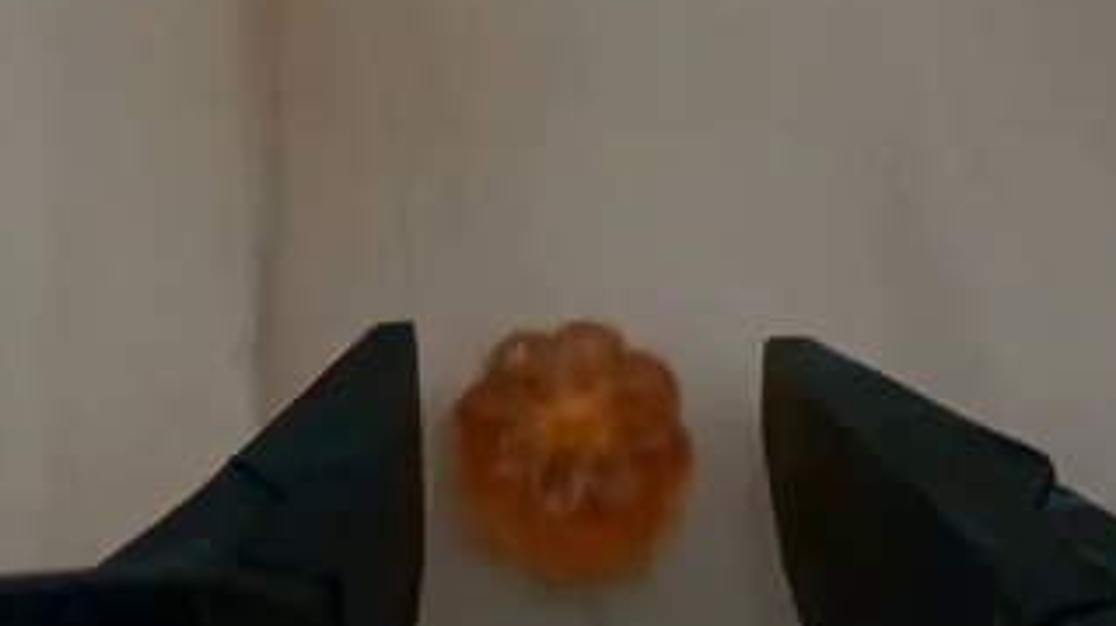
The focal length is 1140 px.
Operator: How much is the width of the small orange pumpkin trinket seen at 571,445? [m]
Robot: 0.022m
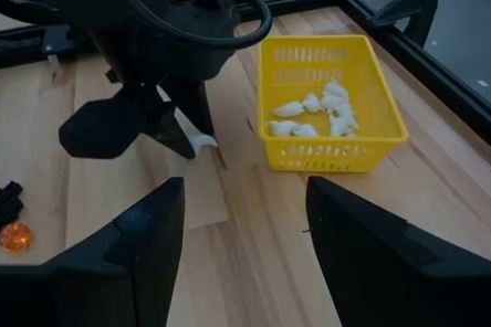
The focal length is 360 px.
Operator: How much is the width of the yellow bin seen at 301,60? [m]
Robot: 0.125m
